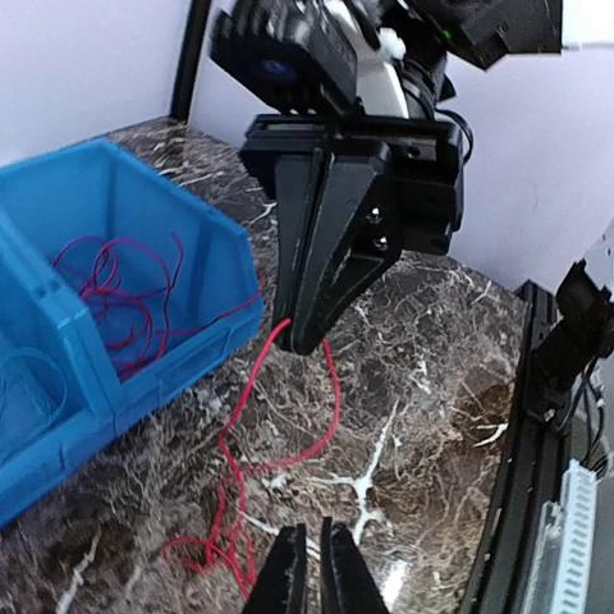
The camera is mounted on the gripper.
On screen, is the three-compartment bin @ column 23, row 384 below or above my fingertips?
Above.
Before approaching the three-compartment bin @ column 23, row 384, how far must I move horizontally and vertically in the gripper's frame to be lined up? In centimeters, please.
Left 22.3 cm, down 8.6 cm.
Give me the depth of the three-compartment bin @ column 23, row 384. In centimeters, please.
29.3 cm.
